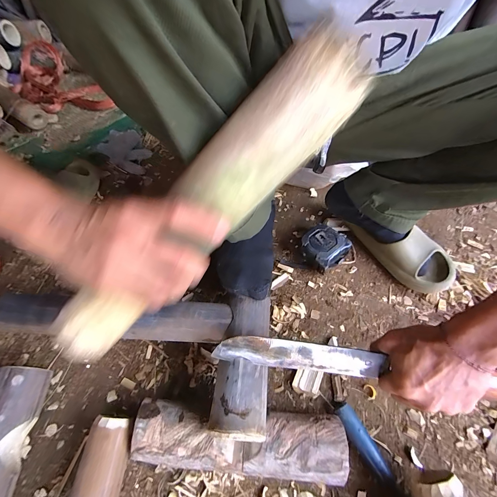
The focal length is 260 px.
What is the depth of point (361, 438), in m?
0.358
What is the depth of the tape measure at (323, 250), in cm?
52.3
